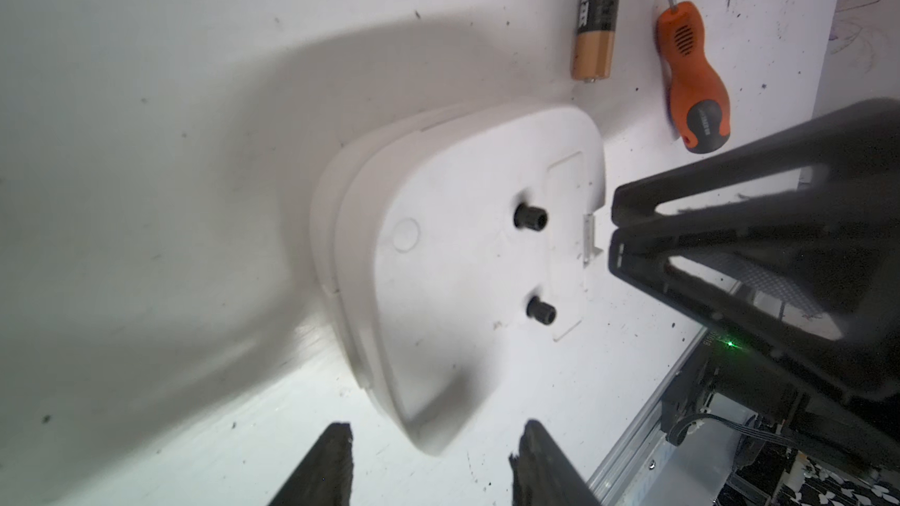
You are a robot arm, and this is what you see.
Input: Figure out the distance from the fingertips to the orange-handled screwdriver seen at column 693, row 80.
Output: 8.1 in
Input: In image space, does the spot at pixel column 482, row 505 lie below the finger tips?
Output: yes
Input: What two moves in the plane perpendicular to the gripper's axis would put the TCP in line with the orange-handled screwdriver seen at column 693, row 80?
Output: 5.3 in right / 2.9 in up
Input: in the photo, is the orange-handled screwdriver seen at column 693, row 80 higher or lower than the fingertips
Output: higher
